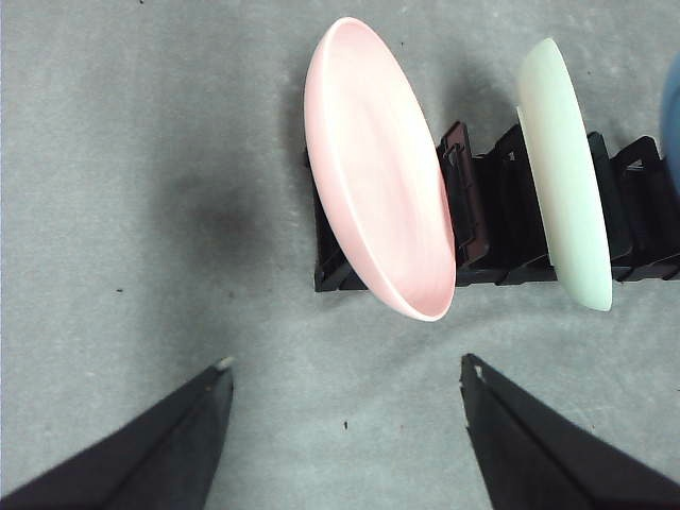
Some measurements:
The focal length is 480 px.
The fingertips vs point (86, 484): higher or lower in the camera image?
higher
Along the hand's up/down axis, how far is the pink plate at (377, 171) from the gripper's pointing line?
up by 0.9 cm
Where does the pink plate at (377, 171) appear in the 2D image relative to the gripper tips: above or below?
above
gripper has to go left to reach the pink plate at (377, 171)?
no
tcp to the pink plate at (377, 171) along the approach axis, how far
22.6 cm
